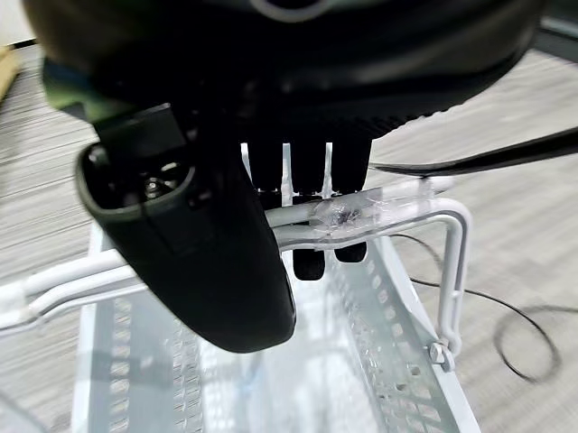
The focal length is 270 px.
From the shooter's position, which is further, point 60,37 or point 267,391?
point 267,391

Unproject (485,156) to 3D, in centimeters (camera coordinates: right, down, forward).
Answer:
(6.7, -2.3, 9.3)

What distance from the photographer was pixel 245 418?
0.344m

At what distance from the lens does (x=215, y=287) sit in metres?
0.066

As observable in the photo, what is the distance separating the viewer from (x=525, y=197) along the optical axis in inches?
34.65

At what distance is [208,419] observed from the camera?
1.119 feet

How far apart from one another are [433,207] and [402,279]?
0.167 metres

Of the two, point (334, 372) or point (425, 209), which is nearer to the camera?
point (425, 209)

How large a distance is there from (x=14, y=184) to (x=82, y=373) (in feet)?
4.357

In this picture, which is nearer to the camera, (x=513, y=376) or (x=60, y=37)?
(x=60, y=37)

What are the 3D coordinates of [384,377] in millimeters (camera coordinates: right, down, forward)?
(109, 174, 312)

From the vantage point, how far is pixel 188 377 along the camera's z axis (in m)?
0.327

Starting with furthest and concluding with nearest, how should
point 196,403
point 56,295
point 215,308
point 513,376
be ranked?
point 513,376
point 196,403
point 56,295
point 215,308

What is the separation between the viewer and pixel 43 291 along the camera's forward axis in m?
0.098

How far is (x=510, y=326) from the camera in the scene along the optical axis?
2.059 ft

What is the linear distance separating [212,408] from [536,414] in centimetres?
61.2

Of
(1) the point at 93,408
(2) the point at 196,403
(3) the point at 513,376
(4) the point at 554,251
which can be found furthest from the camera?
(4) the point at 554,251

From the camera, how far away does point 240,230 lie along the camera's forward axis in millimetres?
61

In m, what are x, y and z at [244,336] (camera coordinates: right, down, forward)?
(-0.013, 0.033, 0.081)

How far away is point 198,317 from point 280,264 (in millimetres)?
26

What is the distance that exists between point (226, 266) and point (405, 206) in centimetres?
7.7

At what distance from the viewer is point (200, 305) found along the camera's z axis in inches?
2.70

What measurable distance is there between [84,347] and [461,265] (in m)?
0.274
